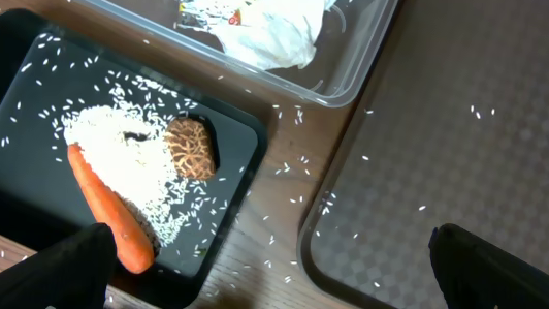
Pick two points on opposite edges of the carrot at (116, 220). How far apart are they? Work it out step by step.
True size ≈ 14.1 cm
Edges: (73, 145), (145, 269)
Size in the image = √((145 - 73)² + (269 - 145)²) = 143 px
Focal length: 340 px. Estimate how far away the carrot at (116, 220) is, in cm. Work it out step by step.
Distance from the camera = focal length · true size / size in the image = 340 · 14.1 / 143 = 33.5 cm
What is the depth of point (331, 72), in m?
0.336
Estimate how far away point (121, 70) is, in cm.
33.8
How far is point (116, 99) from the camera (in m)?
0.336
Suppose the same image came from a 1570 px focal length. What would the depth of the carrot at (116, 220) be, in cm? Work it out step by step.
Distance from the camera = focal length · true size / size in the image = 1570 · 14.1 / 143 = 154.8 cm
